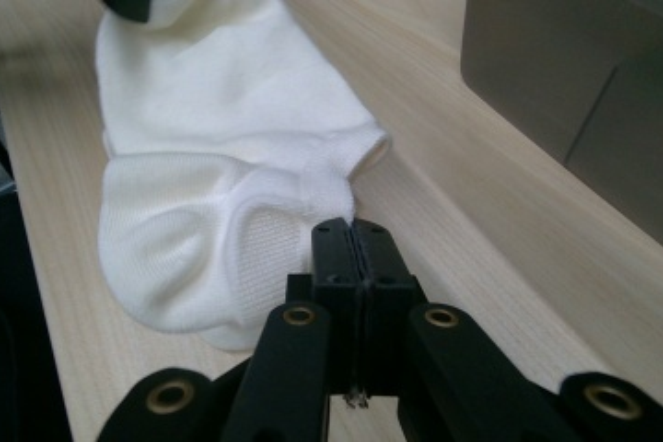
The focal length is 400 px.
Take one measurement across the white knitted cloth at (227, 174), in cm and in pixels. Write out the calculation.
Actual span: about 6.2 cm
Edge pixels: (105, 175), (350, 173)
Span in the image = sqrt((350 - 105)^2 + (175 - 173)^2) = 245 px
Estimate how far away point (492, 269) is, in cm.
14.3
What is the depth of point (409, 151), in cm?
17.6
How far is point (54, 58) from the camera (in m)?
0.27
